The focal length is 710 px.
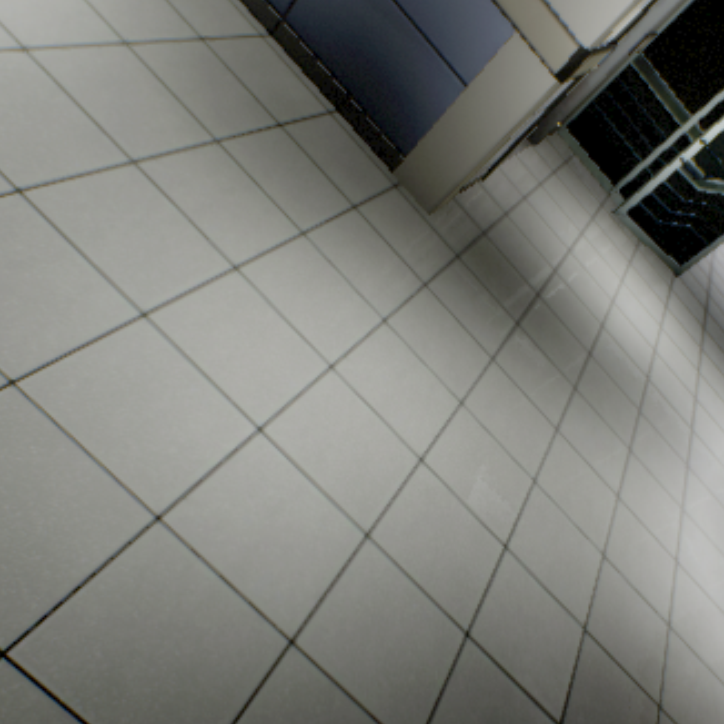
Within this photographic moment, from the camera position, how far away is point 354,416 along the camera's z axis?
2.70m

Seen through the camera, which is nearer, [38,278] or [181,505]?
[181,505]

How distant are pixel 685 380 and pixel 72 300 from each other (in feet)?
14.8

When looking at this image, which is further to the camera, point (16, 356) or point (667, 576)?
point (667, 576)

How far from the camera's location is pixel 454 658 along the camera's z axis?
2.28m

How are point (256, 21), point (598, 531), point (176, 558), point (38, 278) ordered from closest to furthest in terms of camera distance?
point (176, 558), point (38, 278), point (598, 531), point (256, 21)

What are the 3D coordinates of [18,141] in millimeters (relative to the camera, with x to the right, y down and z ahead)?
(-1051, -673, 2526)

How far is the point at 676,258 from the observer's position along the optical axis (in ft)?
21.8

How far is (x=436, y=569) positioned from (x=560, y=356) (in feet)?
6.64

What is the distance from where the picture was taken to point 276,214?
125 inches

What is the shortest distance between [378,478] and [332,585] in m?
0.51

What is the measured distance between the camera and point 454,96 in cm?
378

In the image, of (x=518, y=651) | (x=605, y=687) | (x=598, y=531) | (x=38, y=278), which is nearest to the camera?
(x=38, y=278)

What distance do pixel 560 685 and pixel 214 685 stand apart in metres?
1.38

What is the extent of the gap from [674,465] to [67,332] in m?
3.56

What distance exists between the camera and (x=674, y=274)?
6.74 meters

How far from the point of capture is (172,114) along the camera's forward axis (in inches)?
123

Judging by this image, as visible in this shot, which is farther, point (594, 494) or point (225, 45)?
point (225, 45)

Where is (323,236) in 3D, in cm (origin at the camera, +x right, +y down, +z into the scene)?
(-14, -53, 328)

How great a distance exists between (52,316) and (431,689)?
1580mm

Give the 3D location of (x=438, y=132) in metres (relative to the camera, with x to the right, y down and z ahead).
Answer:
(0.43, -1.18, 3.86)

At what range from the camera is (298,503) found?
229 centimetres

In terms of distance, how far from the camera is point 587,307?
481 cm
